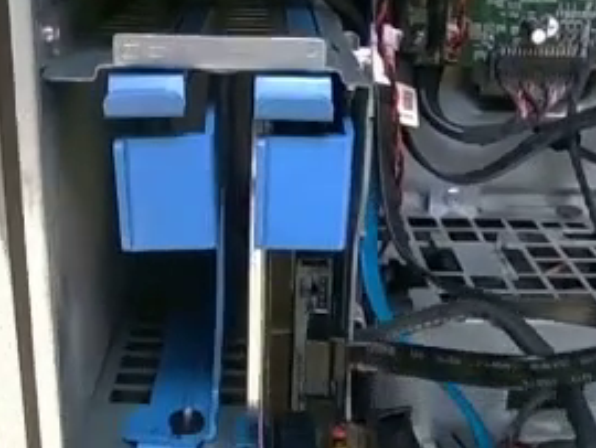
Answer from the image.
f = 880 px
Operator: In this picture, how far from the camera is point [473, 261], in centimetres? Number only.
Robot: 31.0
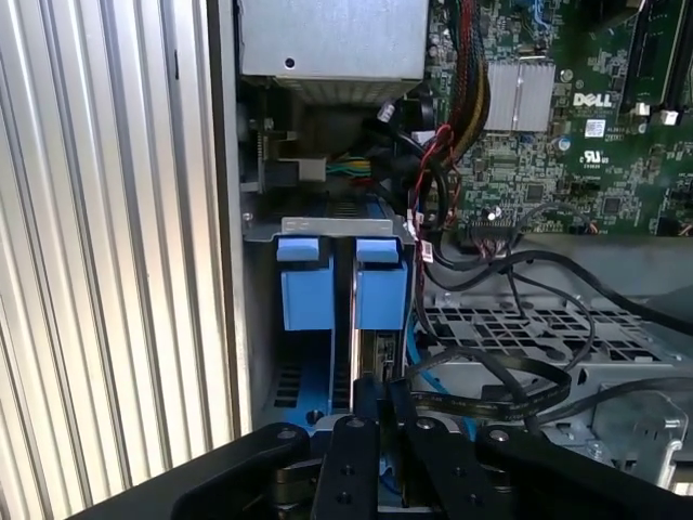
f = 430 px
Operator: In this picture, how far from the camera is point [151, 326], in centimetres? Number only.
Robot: 35.8
